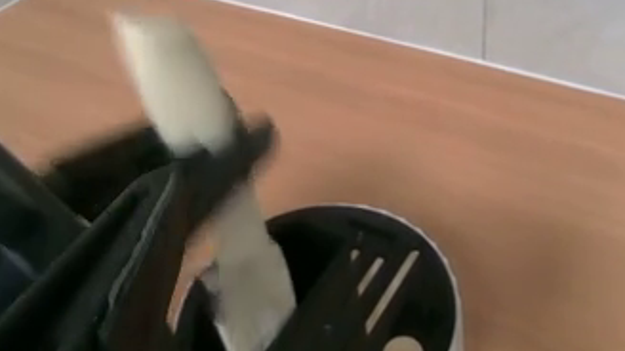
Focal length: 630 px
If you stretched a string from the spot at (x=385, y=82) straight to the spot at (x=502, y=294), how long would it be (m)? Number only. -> 0.350
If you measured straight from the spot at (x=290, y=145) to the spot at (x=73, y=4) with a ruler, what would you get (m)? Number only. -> 0.559
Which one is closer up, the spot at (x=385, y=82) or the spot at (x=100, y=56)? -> spot at (x=385, y=82)
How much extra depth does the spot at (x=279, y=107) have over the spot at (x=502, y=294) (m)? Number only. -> 0.259
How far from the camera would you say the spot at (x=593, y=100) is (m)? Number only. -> 0.688
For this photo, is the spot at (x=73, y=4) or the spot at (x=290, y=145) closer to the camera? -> spot at (x=290, y=145)
